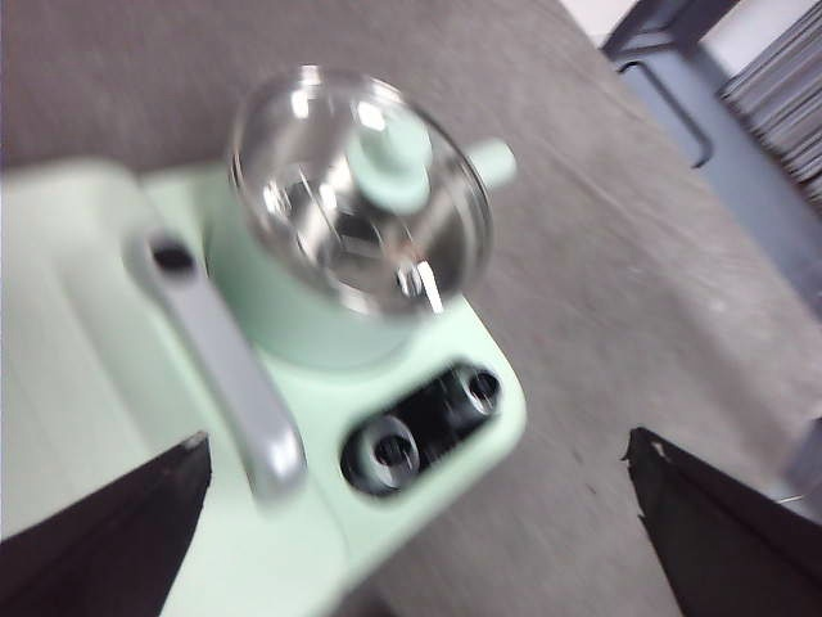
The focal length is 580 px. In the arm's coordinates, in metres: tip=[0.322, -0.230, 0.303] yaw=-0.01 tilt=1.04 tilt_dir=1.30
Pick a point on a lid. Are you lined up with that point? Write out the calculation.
Lid: at (361, 196)
Where the gripper would land if it went straight down: (255, 598)
Gap right in the picture ≈ 0.010 m
Gap up in the picture ≈ 0.184 m
Picture right, in the arm's axes = (cos(yaw), sin(yaw)) = (cos(-0.01), sin(-0.01)) = (1.000, -0.010)
Picture up, in the arm's axes = (-sin(yaw), cos(yaw)) = (0.010, 1.000)
Move = gap right · picture right + gap up · picture up = 0.010 · (1.000, -0.010) + 0.184 · (0.010, 1.000) = (0.012, 0.184) m
Goal = tip + move = (0.322, -0.230) + (0.012, 0.184) = (0.334, -0.046) m
Distance to move = √(0.012² + 0.184²) = 0.184 m
Lined up (within 0.02 m)? 0.184 ≥ 0.02, so no
